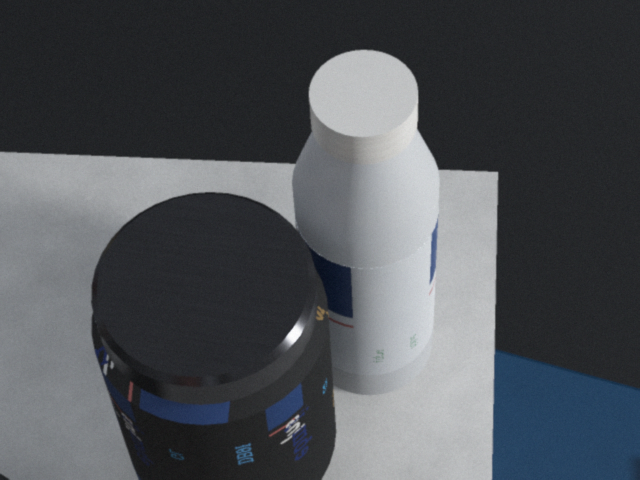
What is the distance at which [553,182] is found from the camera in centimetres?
99.7

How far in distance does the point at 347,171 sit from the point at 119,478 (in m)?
0.151

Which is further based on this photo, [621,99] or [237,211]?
[621,99]

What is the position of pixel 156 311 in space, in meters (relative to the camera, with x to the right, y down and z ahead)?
(-0.046, 0.020, 0.446)

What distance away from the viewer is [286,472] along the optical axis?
0.493m

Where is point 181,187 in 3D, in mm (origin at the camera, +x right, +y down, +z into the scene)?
(-52, -20, 595)

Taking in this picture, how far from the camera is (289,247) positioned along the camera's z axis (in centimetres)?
45.6

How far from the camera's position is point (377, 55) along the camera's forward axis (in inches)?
17.51

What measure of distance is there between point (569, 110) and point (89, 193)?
0.413m

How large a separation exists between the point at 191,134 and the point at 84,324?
53.5 cm

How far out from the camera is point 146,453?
484mm

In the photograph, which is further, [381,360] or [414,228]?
[381,360]

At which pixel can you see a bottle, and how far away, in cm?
(370, 219), 45.7 cm

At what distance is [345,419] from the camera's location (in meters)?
0.541

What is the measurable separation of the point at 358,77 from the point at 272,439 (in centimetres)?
11.0

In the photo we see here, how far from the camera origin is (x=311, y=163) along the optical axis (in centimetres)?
45.7

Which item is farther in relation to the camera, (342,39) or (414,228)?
(342,39)

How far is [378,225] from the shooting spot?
45.9cm
